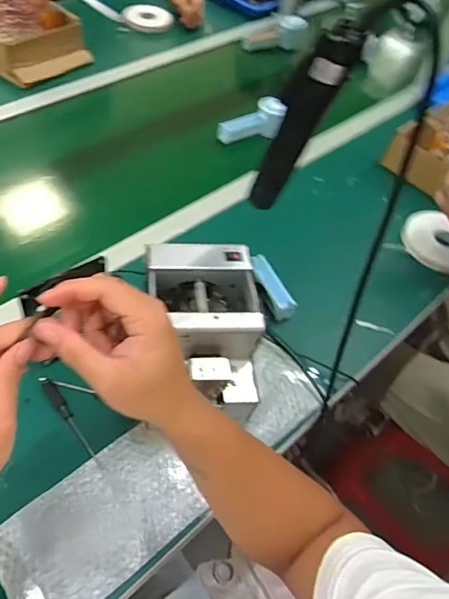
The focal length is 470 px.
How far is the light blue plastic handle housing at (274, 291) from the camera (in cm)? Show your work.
Endpoints: (251, 257), (291, 316)
True size: about 10.6 cm
Apparent size = sqrt((291 - 251)^2 + (316 - 257)^2) = 71 px
Depth = focal length * true size / apparent size = 470 * 10.6 / 71 = 70.2 cm
